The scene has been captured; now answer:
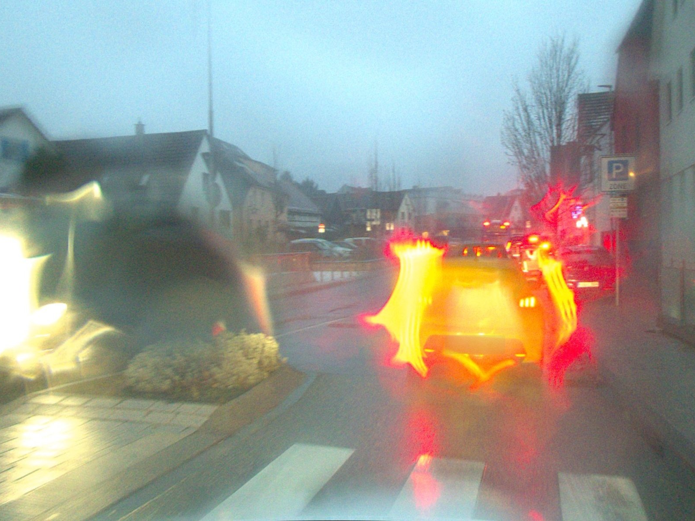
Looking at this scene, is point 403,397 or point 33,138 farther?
point 33,138

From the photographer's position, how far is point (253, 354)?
786 cm

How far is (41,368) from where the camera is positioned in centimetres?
847

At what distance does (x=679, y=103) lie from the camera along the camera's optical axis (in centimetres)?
2118

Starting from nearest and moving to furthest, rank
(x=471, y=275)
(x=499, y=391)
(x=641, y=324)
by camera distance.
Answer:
(x=499, y=391), (x=471, y=275), (x=641, y=324)

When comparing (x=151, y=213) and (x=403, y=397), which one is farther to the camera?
(x=151, y=213)

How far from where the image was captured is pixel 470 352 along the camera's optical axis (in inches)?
327

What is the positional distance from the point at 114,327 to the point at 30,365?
3.56 ft

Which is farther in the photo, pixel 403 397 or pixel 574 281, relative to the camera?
pixel 574 281

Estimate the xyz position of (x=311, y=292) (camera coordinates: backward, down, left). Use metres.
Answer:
(-22.75, 1.01, 1.17)

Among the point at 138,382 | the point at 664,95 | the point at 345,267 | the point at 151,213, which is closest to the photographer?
the point at 138,382

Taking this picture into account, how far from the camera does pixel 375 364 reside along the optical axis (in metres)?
9.41

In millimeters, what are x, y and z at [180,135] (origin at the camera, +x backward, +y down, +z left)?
(-51080, -8757, 12230)

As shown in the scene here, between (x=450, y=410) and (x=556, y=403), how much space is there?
1.11m

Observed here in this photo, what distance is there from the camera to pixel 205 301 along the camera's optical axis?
323 inches

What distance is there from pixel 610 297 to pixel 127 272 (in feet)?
43.0

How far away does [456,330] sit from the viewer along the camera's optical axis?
8326 millimetres

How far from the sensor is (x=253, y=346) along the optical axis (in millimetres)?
8106

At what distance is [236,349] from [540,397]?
138 inches

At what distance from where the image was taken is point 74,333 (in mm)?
8575

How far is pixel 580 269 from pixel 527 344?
10950mm

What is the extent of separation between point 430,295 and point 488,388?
1.28 metres

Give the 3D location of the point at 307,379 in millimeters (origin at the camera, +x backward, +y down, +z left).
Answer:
(-8233, 1335, 473)
